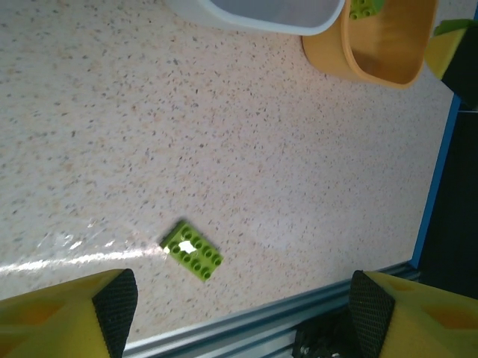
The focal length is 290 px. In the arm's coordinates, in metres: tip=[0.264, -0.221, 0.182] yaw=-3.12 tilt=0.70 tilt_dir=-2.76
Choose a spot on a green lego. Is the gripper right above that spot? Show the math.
Green lego: pixel (184, 244)
Going straight down, the gripper lands at: (108, 180)
Gap right in the image ≈ 0.058 m
Gap up in the image ≈ -0.067 m
Image right, in the arm's axes = (cos(yaw), sin(yaw)) = (cos(-3.12), sin(-3.12)) = (-1.000, -0.022)
Image up, in the arm's axes = (-sin(yaw), cos(yaw)) = (0.022, -1.000)
Move = gap right × image right + gap up × image up = 0.058 × (-1.000, -0.022) + (-0.067) × (0.022, -1.000) = (-0.059, 0.066) m
New position = tip + move = (0.264, -0.221) + (-0.059, 0.066) = (0.205, -0.155) m
Length of the move = √((-0.059)² + 0.066²) = 0.089 m
Lined up (within 0.02 m)? 0.089 ≥ 0.02, so no
